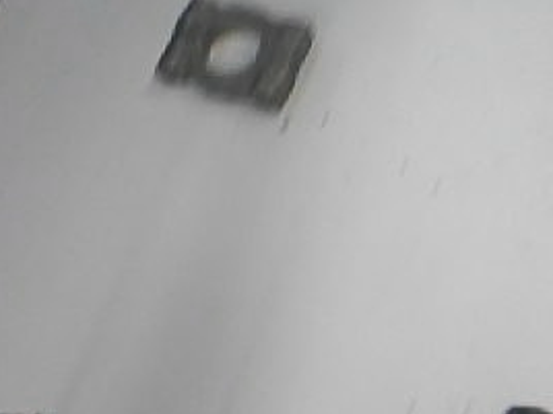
- For this photo, is pixel (x=104, y=9) or pixel (x=490, y=250) closer to the camera? Answer in a sentence.
- Of pixel (x=104, y=9) and pixel (x=490, y=250), the shallower in depth is pixel (x=490, y=250).
- Camera distance of pixel (x=444, y=48)? Answer in a sentence.
- The camera depth at pixel (x=444, y=48) is 376 mm.
- I'm checking: pixel (x=419, y=207) further than 630 mm from the camera?
- Nope
- What's the depth to pixel (x=419, y=252)? Answer in a sentence.
- Pixel (x=419, y=252) has a depth from the camera of 340 mm.
- Range to pixel (x=29, y=196)? Answer in a sentence.
- Pixel (x=29, y=196) sits 381 mm from the camera.
- For this image, determine the depth of pixel (x=223, y=316). Answer in a sentence.
- By my estimate, pixel (x=223, y=316) is 343 mm from the camera.
- Find the real distance, not the image one, between pixel (x=223, y=316) and pixel (x=104, y=9). Answer in a sentence.
- The distance of pixel (x=223, y=316) from pixel (x=104, y=9) is about 149 mm.
